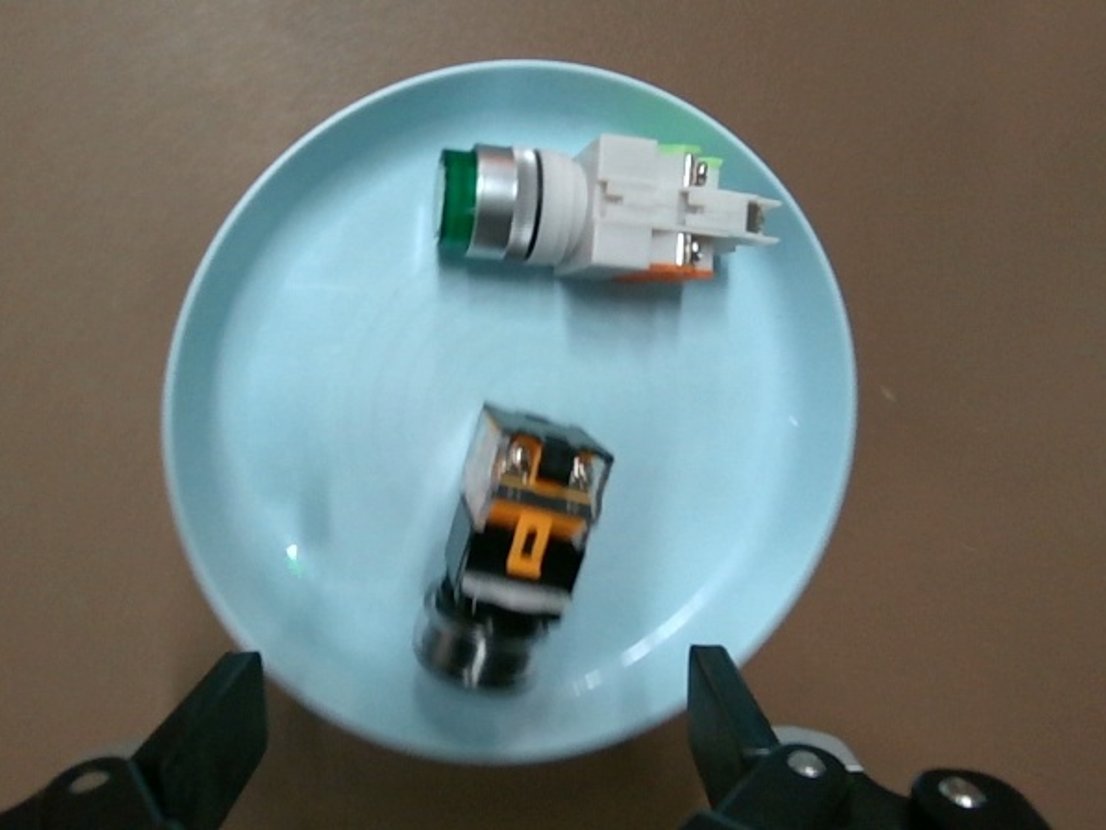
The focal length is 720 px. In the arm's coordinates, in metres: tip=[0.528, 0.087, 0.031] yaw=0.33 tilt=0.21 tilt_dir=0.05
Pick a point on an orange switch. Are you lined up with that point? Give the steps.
Orange switch: pixel (525, 534)
Going straight down, the gripper lands at: (476, 641)
Gap right in the picture ≈ 0.012 m
Gap up in the picture ≈ 0.026 m
Picture right, in the arm's axes = (cos(yaw), sin(yaw)) = (cos(0.33), sin(0.33)) = (0.946, 0.324)
Picture up, in the arm's axes = (-sin(yaw), cos(yaw)) = (-0.324, 0.946)
Move = gap right × picture right + gap up × picture up = 0.012 × (0.946, 0.324) + 0.026 × (-0.324, 0.946) = (0.003, 0.028) m
Target = tip + move = (0.528, 0.087) + (0.003, 0.028) = (0.531, 0.115) m
Distance to move = √(0.003² + 0.028²) = 0.028 m
Lined up (within 0.02 m)? 0.028 ≥ 0.02, so no
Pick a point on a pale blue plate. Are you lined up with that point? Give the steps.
Pale blue plate: pixel (317, 406)
Going straight down, the gripper lands at: (476, 641)
Gap right in the picture ≈ -0.036 m
Gap up in the picture ≈ 0.055 m
Picture right, in the arm's axes = (cos(yaw), sin(yaw)) = (cos(0.33), sin(0.33)) = (0.946, 0.324)
Picture up, in the arm's axes = (-sin(yaw), cos(yaw)) = (-0.324, 0.946)
Move = gap right × picture right + gap up × picture up = -0.036 × (0.946, 0.324) + 0.055 × (-0.324, 0.946) = (-0.052, 0.040) m
Target = tip + move = (0.528, 0.087) + (-0.052, 0.040) = (0.476, 0.127) m
Distance to move = √((-0.052)² + 0.040²) = 0.066 m
Lined up (within 0.02 m)? 0.066 ≥ 0.02, so no
